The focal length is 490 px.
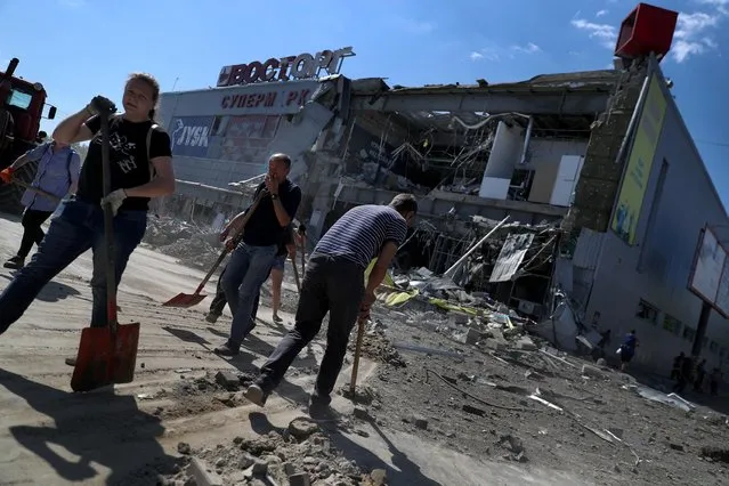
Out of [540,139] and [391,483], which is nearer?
[391,483]

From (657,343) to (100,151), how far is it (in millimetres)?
29332

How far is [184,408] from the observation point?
9.41ft

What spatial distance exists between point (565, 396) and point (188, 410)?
6415mm

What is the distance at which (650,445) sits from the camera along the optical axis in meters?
5.93

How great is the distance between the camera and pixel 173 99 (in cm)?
3819

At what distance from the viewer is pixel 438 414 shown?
4555 mm

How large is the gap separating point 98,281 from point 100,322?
26cm

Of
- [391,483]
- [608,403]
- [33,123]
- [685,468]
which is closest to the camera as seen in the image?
[391,483]

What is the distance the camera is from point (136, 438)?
2361mm

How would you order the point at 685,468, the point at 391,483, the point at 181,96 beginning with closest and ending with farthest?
the point at 391,483
the point at 685,468
the point at 181,96

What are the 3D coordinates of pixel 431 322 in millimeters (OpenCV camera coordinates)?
(1640, 1932, 11945)

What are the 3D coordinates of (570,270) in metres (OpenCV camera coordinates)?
(6.94, 0.94, 16.48)

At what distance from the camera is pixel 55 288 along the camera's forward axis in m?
5.21

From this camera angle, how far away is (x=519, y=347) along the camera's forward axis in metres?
11.7

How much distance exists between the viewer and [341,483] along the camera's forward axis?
233 cm

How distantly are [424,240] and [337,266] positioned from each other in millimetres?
17993

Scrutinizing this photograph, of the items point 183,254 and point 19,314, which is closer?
point 19,314

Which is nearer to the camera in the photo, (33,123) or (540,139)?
(33,123)

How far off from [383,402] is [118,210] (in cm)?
268

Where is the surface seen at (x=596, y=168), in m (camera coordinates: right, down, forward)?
(7.94, -2.56, 16.81)

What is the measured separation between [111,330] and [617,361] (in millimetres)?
19229

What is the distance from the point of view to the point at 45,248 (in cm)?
286
